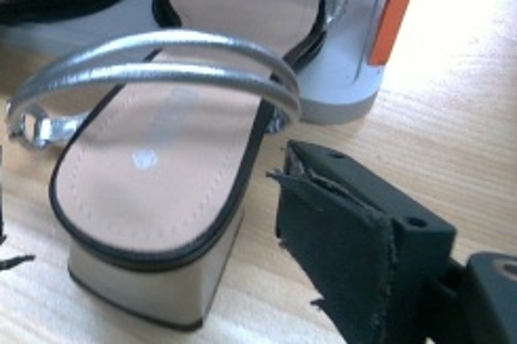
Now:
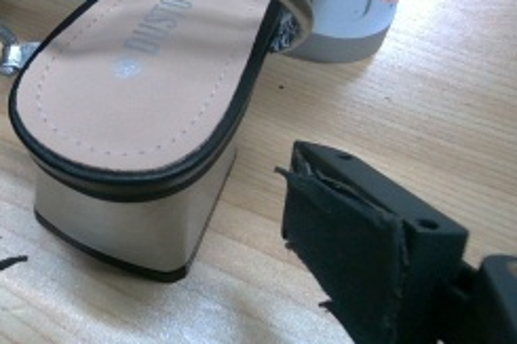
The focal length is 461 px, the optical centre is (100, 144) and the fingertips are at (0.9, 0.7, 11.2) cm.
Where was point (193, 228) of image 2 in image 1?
[207, 285]
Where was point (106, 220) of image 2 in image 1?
[133, 285]
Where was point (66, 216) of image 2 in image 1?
[98, 278]
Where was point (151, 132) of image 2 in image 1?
[167, 216]
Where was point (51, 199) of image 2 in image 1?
[85, 264]
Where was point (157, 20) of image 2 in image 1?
[169, 111]
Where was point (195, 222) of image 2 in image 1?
[209, 279]
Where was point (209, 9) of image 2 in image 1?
[213, 98]
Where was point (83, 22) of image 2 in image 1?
[107, 113]
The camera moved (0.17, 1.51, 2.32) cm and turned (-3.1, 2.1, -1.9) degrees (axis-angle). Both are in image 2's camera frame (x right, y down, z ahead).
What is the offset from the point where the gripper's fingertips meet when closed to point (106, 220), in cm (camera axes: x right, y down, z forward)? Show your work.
Same point in image 1: (133, 285)
Lens distortion: small
With the camera's turn undone = (133, 285) rotated by (3.1, -2.1, 1.9) degrees = (111, 259)
Parallax in y = 259 - 220 = 39 px
Pixels from centre = 259 - 144 = 115 px
Depth = (focal length * move down - pixels from centre * move ahead) / parallax = (461 * 1.51 - 115 * 2.32) / 39 = (696.11 - 266.8) / 39 = 429.31 / 39 = 11.0 cm
Right of the camera = (x - centre x) * depth / focal length = (106 - 100) * 11.0 / 461 = 0.1 cm
Down from the camera = (y - centre y) * depth / focal length = (220 - 144) * 11.0 / 461 = 1.8 cm
From the fingertips = (right, down, depth) - fingertips = (0.1, 1.8, 11.0) - (0.9, 0.7, 11.2) = (-0.8, 1.1, -0.2) cm
Would the fingertips close on that exact spot? maybe
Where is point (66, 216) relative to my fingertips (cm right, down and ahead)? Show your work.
Same point in image 1: (98, 278)
Lens distortion: small
With the camera's turn undone = (98, 278) rotated by (3.1, -2.1, 1.9) degrees = (77, 251)
Parallax in y = 251 - 216 = 35 px
Pixels from centre = 251 - 144 = 107 px
Depth = (focal length * move down - pixels from centre * move ahead) / parallax = (461 * 1.51 - 107 * 2.32) / 35 = (696.11 - 248.24) / 35 = 447.87 / 35 = 12.8 cm
Right of the camera = (x - centre x) * depth / focal length = (66 - 100) * 12.8 / 461 = -0.9 cm
Down from the camera = (y - centre y) * depth / focal length = (216 - 144) * 12.8 / 461 = 2.0 cm
From the fingertips = (right, down, depth) - fingertips = (-0.9, 2.0, 12.8) - (0.9, 0.7, 11.2) = (-1.8, 1.3, 1.6) cm
Would the fingertips close on that exact spot? maybe
